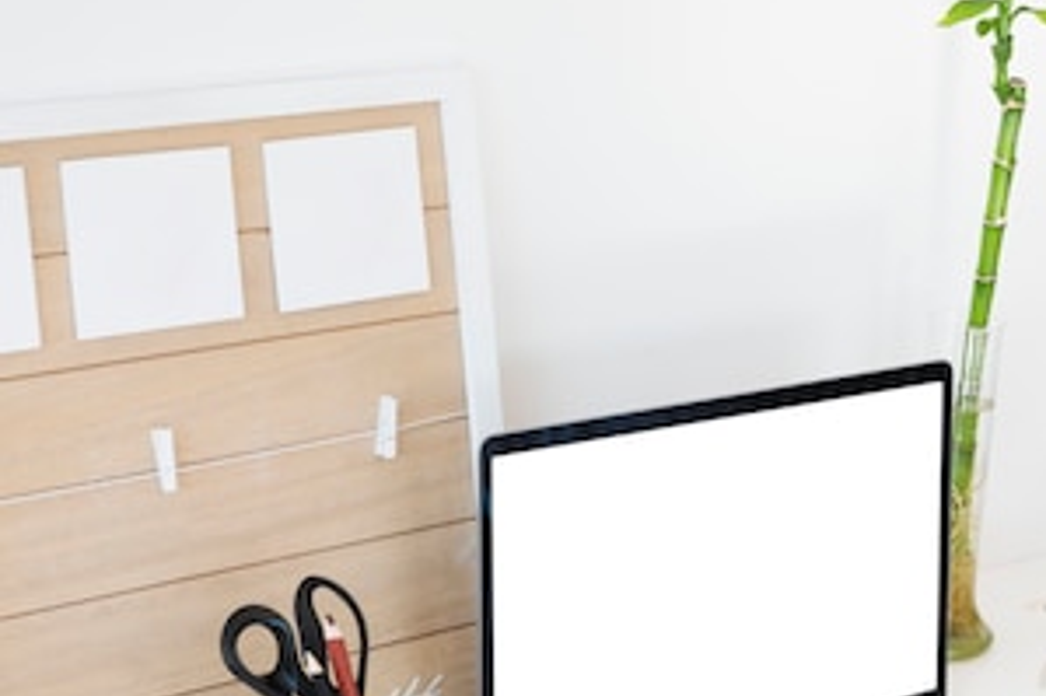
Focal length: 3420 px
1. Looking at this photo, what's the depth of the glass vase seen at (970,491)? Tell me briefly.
Maybe 2.13 metres.
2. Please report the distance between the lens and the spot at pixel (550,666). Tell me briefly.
It's roughly 1.89 metres from the lens.
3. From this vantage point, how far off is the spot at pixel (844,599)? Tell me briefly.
Roughly 2.00 metres from the viewpoint.
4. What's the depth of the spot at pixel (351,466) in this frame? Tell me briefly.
About 1.93 metres.
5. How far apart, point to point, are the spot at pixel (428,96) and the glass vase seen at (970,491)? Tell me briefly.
Roughly 0.44 metres in a straight line.
